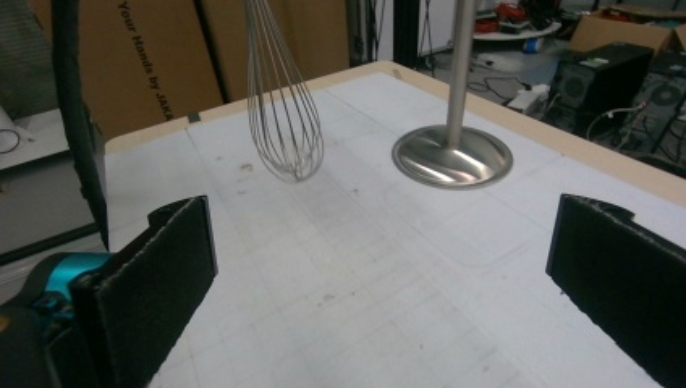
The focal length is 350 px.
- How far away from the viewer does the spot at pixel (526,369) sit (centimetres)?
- Its depth is about 23.6 cm.
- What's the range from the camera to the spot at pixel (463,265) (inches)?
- It's about 12.1 in away.
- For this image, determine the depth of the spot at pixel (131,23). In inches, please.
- Depth: 64.6 in.
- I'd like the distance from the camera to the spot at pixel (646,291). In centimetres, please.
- Roughly 6.5 cm.
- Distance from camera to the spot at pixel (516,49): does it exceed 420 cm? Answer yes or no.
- no
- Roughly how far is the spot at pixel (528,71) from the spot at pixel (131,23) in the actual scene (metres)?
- Best guess: 2.442 m.
